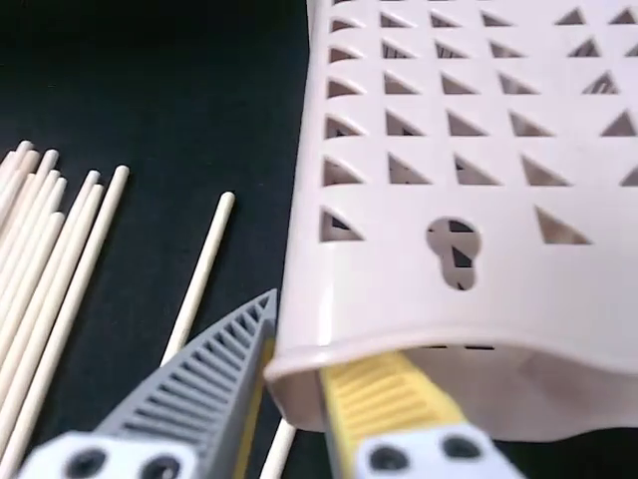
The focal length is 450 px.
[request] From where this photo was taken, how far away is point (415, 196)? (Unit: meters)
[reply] 0.098
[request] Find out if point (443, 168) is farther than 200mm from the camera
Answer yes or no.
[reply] No.
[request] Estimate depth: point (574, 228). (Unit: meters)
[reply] 0.091
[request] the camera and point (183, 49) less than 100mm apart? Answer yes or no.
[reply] No.
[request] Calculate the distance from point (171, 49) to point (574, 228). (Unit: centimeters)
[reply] 23.2
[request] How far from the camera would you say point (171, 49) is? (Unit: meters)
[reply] 0.254
